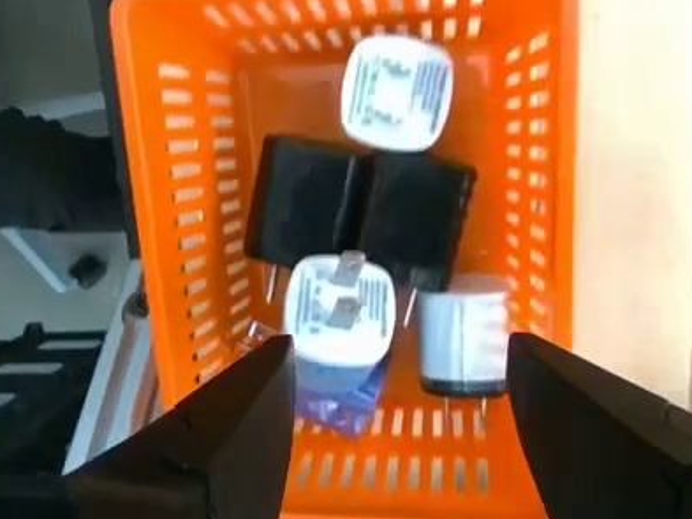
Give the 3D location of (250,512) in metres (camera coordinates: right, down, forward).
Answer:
(-0.013, 0.033, 0.075)

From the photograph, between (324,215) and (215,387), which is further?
(324,215)

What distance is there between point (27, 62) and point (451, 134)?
2.947ft

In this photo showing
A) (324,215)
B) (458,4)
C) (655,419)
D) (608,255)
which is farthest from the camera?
(608,255)

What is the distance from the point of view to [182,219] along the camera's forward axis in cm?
17.1

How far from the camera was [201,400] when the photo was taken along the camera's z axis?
3.03 inches

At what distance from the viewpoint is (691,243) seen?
7.41 inches

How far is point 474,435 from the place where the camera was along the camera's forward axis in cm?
19.6

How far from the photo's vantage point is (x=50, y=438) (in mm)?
289

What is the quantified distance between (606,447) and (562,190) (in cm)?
7.9

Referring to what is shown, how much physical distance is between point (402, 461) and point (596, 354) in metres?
0.08

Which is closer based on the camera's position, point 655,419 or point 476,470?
point 655,419

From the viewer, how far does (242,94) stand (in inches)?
7.89

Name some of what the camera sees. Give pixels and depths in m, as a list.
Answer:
- orange tray (541, 150): 0.149 m
- silver-white cylinder (463, 336): 0.174 m

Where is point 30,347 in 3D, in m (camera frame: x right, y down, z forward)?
(-0.219, 0.061, 0.400)

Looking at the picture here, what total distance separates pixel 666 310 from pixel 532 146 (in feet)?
0.28

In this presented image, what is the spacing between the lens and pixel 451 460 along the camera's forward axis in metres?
0.19

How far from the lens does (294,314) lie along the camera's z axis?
159mm
